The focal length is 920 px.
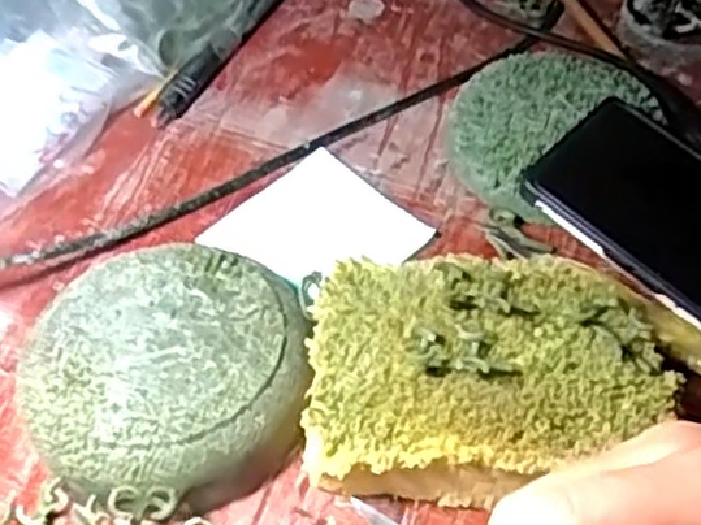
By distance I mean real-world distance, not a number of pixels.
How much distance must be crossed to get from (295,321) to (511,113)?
0.523 ft

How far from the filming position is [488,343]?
331 mm

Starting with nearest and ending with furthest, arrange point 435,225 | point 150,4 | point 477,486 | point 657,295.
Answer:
point 477,486
point 657,295
point 435,225
point 150,4

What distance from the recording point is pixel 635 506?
203mm

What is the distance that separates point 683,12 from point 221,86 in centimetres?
26.3

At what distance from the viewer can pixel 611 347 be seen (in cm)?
33.1

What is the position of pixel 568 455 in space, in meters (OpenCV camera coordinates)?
(0.073, 0.065, 0.303)

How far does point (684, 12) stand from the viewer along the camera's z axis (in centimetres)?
50.9

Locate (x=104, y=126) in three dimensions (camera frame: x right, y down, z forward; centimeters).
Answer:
(-12.0, -6.7, 46.4)

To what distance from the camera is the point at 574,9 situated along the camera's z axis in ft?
1.689

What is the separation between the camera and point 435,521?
331 mm

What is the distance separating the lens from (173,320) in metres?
0.347

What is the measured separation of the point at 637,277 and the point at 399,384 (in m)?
0.120

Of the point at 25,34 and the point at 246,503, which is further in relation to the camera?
the point at 25,34

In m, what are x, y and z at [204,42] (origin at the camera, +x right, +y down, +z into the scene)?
(-0.076, -0.116, 0.493)

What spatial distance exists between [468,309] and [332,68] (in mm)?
207

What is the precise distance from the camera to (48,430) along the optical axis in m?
0.329

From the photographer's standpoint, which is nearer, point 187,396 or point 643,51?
point 187,396

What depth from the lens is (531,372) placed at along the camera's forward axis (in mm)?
322

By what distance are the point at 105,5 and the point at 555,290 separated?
26.9 centimetres

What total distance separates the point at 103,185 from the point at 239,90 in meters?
0.091

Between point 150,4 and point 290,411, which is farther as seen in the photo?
point 150,4

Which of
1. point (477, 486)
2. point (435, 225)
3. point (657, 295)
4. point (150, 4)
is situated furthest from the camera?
point (150, 4)
